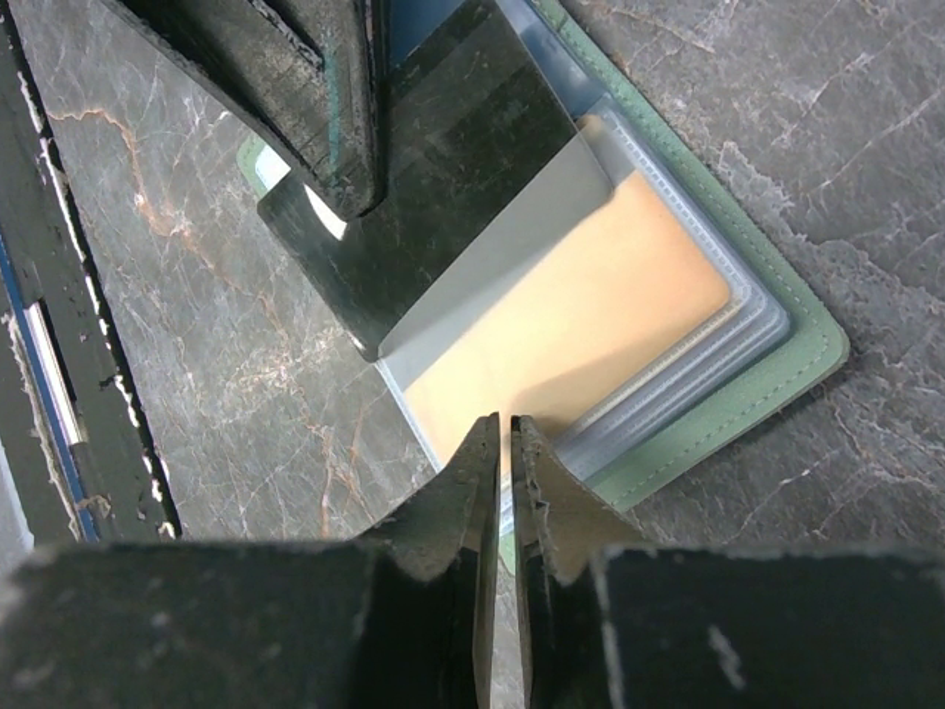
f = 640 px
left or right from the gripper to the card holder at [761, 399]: right
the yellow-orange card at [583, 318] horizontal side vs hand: right
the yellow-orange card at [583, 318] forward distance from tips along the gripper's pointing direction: 1.6 cm
